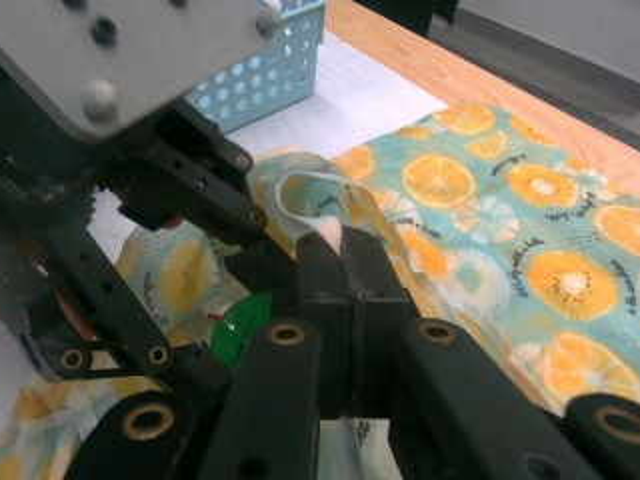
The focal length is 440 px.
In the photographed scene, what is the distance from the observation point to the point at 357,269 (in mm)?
115

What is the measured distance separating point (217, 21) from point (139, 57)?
0.054 ft

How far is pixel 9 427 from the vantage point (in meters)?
0.206

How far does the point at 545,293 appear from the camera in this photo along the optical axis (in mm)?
256

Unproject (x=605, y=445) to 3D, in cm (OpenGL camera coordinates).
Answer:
(4.2, -3.0, -6.6)

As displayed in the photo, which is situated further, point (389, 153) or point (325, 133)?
point (325, 133)

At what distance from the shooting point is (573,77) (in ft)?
4.958

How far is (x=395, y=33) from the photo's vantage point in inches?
19.38

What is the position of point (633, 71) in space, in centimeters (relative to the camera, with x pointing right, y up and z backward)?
(96.1, 52.0, -138.6)

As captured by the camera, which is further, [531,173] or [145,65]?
[531,173]

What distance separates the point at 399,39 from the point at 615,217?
30.2cm

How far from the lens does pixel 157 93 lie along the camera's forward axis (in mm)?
69

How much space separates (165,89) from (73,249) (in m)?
0.047

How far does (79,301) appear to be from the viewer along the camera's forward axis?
99 mm

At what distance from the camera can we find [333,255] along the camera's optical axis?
0.406 feet

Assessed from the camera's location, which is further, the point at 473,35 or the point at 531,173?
the point at 473,35

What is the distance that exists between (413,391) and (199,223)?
99 mm
